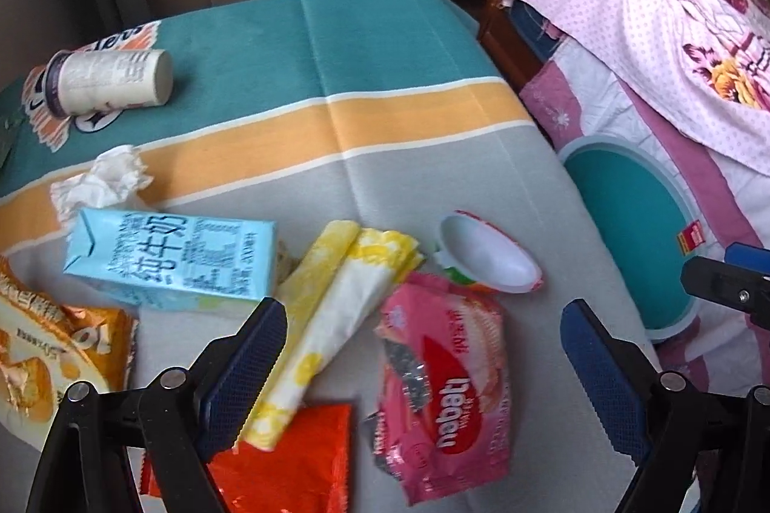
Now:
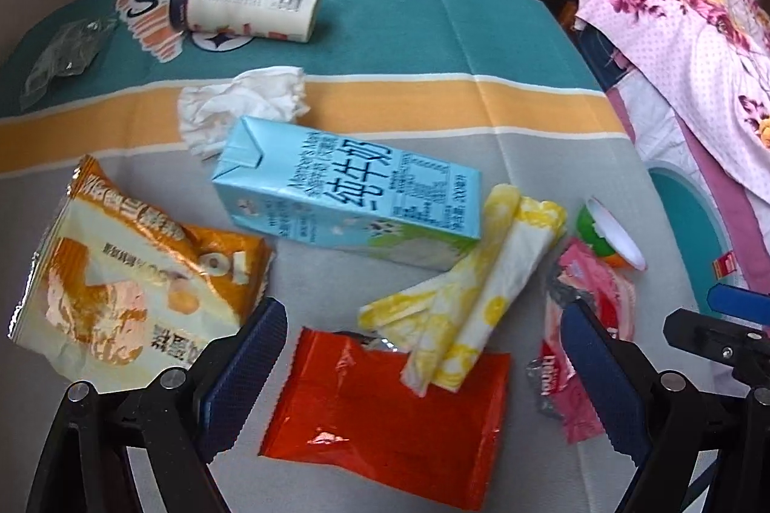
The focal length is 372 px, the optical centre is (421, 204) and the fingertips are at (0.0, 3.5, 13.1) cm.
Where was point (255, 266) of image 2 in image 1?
[117, 335]
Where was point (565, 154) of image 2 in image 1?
[437, 162]
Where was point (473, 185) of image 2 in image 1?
[263, 242]
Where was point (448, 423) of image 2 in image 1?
[285, 474]
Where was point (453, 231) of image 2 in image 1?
[239, 295]
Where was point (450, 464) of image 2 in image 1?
out of view
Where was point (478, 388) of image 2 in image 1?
[316, 441]
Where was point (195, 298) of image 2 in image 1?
[77, 368]
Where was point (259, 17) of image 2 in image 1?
[113, 95]
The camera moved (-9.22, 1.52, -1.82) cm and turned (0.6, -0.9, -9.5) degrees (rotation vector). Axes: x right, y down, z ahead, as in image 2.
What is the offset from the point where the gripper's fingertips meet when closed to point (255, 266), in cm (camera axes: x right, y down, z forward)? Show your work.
In image 1: (117, 335)
Lens distortion: too large to triangulate
Depth ≈ 16.0 cm
Right of the camera ≈ -7.7 cm
Down from the camera ≈ 2.9 cm
From the fingertips = (right, down, depth) − fingertips = (-7.7, 2.9, 16.0) − (0.0, 3.5, 13.1) = (-7.7, -0.6, 2.9) cm
Between the fingers? no
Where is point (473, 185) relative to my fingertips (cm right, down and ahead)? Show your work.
In image 1: (263, 242)
Lens distortion: small
Corrected for the turn = (263, 242) rotated by (-0.6, 0.9, 9.5) degrees = (265, 220)
Disparity in x = 265 − 473 = -208 px
Pixels from centre = 265 − 421 = -156 px
Depth = (focal length × move right − pixels from centre × move ahead) / disparity = (372 × (-9.22) − (-156) × (-1.82)) / (-208) = (-3429.84 − 283.92) / (-208) = -3713.76 / (-208) = 17.9 cm
Right of the camera = (x − centre x) × depth / focal length = (473 − 421) × 17.9 / 372 = 2.5 cm
Down from the camera = (y − centre y) × depth / focal length = (185 − 204) × 17.9 / 372 = -0.9 cm
From the fingertips = (right, down, depth) − fingertips = (2.5, -0.9, 17.9) − (0.0, 3.5, 13.1) = (2.5, -4.4, 4.8) cm
Between the fingers? no
